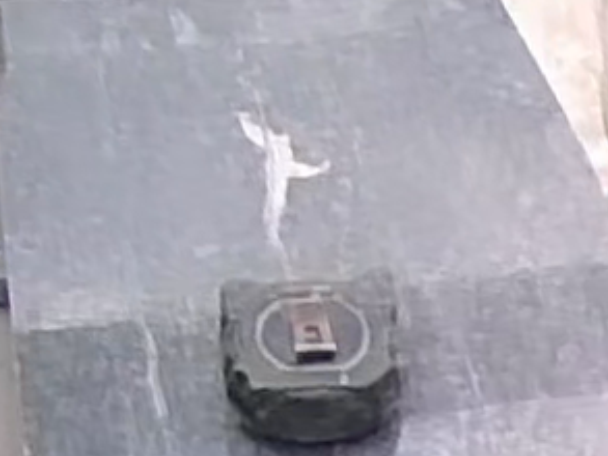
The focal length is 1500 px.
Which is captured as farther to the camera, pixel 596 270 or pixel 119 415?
pixel 596 270

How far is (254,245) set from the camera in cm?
80.0

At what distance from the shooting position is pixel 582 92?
6.506ft

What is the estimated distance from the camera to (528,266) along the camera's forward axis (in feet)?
2.593

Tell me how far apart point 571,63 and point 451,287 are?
132.0cm

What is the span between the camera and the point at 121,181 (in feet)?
2.761

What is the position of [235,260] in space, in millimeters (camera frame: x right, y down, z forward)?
(-36, 17, 787)

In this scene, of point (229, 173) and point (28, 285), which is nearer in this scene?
point (28, 285)

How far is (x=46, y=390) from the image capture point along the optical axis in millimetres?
718

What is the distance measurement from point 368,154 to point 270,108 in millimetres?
73

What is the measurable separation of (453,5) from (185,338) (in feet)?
1.123

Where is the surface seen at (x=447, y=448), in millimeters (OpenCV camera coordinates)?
(66, 102, 696)

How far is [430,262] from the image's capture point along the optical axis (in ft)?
2.577

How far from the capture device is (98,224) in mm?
810

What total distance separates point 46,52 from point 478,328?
1.135 ft

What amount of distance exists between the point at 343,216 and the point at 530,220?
0.334ft

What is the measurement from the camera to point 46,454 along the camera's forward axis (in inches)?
27.11

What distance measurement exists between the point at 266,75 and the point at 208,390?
0.255 metres

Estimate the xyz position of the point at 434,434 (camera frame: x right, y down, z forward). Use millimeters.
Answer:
(61, 96, 700)

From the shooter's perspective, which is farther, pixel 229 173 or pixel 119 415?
pixel 229 173

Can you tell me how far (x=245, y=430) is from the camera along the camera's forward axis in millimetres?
698
